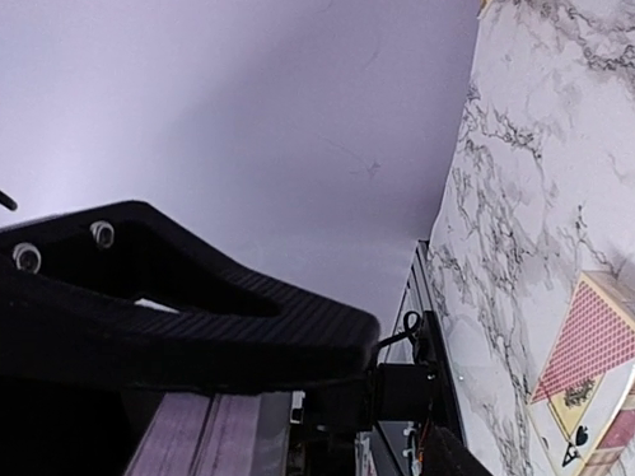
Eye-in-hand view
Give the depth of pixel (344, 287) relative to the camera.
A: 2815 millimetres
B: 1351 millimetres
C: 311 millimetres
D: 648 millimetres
D
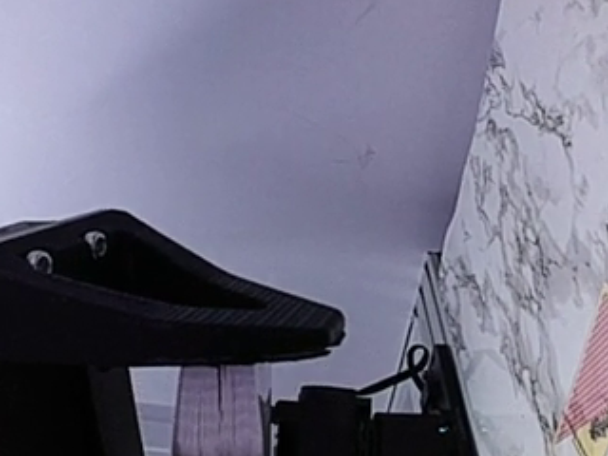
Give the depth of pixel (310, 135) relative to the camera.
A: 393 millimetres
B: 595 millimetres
B
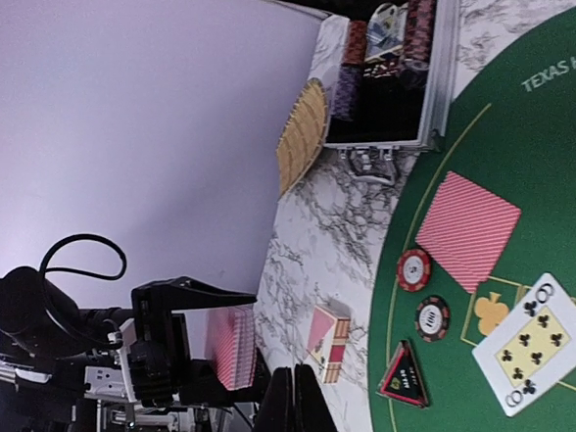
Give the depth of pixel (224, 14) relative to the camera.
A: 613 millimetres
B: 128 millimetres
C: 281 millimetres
A
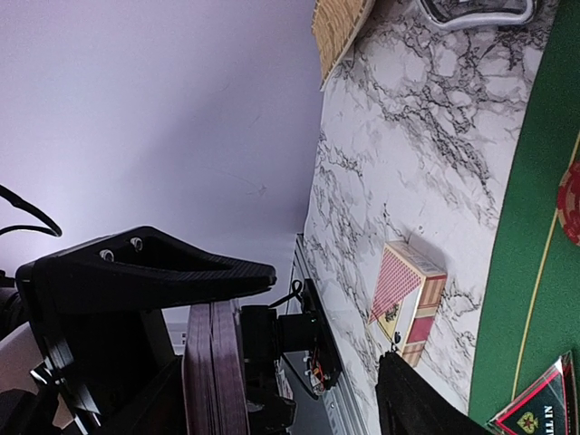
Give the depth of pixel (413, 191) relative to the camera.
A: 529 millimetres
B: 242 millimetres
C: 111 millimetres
B
